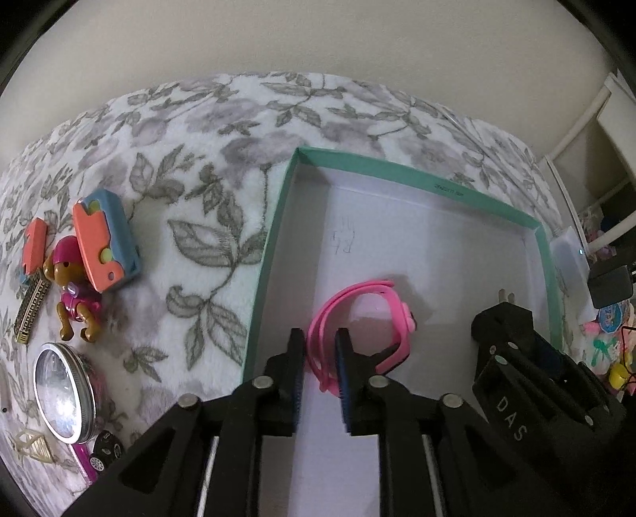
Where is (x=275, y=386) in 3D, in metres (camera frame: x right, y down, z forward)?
(-0.014, 0.037, 0.074)

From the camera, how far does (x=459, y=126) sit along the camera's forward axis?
0.748ft

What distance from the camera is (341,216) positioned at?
15.8 cm

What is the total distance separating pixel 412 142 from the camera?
199 millimetres

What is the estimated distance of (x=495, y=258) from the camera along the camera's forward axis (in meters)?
0.164

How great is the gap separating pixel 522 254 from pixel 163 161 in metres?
0.338

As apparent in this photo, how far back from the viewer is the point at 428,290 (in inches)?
5.81

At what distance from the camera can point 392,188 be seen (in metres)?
0.163

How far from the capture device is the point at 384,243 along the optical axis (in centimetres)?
15.5

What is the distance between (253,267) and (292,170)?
0.211ft

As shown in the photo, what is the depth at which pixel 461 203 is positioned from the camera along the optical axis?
162 mm

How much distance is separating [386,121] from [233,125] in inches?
5.89

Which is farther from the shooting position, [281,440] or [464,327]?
[464,327]

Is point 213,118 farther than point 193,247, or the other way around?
point 213,118

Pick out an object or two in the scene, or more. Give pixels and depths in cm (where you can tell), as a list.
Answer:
- pink watch (402,314): 12.7 cm
- round glass-lidded tin (66,392)
- gold tower model (32,310)

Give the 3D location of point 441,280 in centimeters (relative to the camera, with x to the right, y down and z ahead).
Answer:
(8.5, 0.5, 15.1)

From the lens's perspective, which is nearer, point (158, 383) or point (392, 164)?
point (158, 383)

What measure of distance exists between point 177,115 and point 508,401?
0.334m
